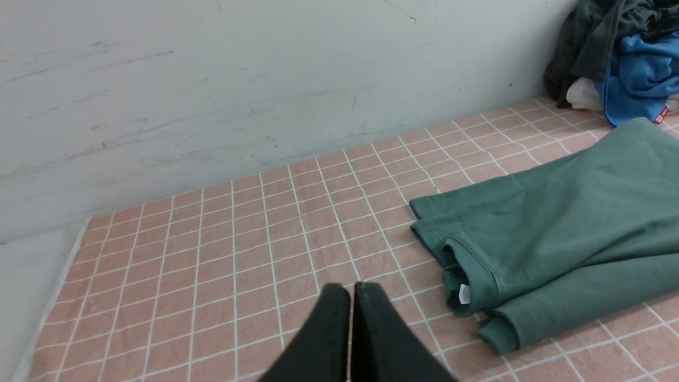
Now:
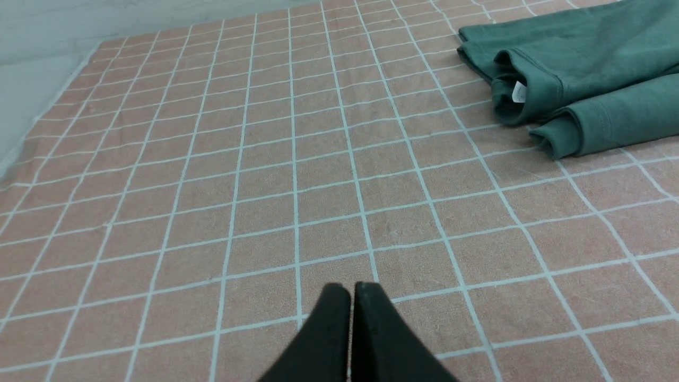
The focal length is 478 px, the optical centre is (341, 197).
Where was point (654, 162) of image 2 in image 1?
[576, 352]
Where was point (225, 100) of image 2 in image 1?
[215, 290]
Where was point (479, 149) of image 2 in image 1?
[439, 343]
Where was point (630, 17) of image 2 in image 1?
[546, 198]
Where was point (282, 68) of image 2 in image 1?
[262, 249]
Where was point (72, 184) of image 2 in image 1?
out of view
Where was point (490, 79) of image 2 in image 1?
[440, 263]
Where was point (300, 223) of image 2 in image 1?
out of view
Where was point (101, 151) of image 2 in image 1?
[109, 359]
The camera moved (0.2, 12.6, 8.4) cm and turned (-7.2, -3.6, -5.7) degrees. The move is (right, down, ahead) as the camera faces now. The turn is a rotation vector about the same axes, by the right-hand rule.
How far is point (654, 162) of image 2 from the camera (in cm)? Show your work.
Same point in image 1: (576, 352)
Lens distortion: small
Without the rotation = (576, 352) rotated by (7.2, 3.6, 5.7) degrees = (591, 315)
Disparity in y = 315 - 162 = 153 px
Pixels from centre = 315 - 197 = 118 px
Depth = (focal length * move down - pixels from centre * move ahead) / disparity = (478 * 12.6 - 118 * 8.4) / 153 = (6022.8 - 991.2) / 153 = 5031.6 / 153 = 32.9 cm
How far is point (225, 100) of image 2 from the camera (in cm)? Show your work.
Same point in image 1: (215, 290)
Lens distortion: small
Without the rotation = (215, 290) rotated by (7.2, 3.6, 5.7) degrees = (243, 217)
Disparity in y = 217 - 100 = 117 px
Pixels from centre = 217 - 197 = 20 px
Depth = (focal length * move down - pixels from centre * move ahead) / disparity = (478 * 12.6 - 20 * 8.4) / 117 = (6022.8 - 168) / 117 = 5854.8 / 117 = 50.0 cm
